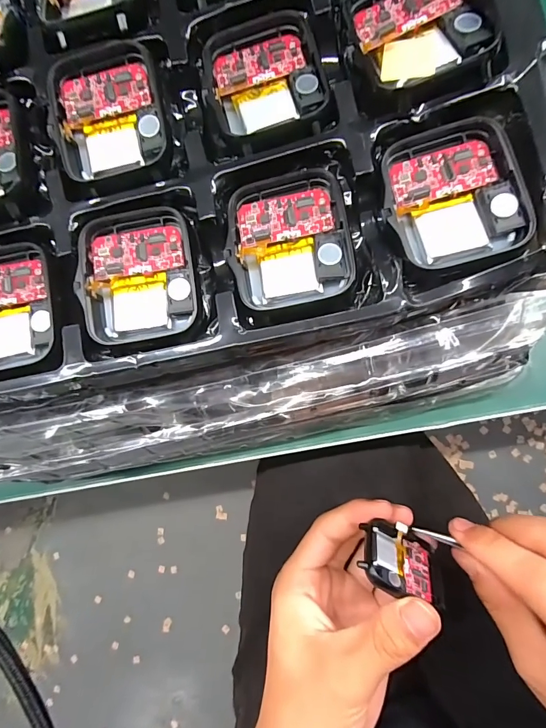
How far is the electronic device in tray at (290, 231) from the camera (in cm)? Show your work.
Endpoints: (275, 179), (301, 304)
Physical span ≈ 4.1 cm
Apparent span = √((301 − 275)² + (304 − 179)²) = 128 px
Focal length ≈ 380 px
Depth = focal length × physical span / apparent span = 380 × 4.1 / 128 = 12.2 cm
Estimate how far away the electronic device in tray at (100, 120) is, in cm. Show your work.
Endpoints: (92, 46), (120, 177)
Physical span ≈ 4.5 cm
Apparent span = √((120 − 92)² + (177 − 46)²) = 134 px
Depth = focal length × physical span / apparent span = 380 × 4.5 / 134 = 12.8 cm
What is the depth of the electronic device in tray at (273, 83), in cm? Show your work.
Endpoints: (203, 96), (319, 59)
Physical span ≈ 4.1 cm
Apparent span = √((319 − 203)² + (96 − 59)²) = 122 px
Depth = focal length × physical span / apparent span = 380 × 4.1 / 122 = 12.8 cm
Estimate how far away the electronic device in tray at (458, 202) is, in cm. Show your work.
Endpoints: (385, 219), (521, 173)
Physical span ≈ 4.3 cm
Apparent span = √((521 − 385)² + (219 − 173)²) = 144 px
Depth = focal length × physical span / apparent span = 380 × 4.3 / 144 = 11.3 cm
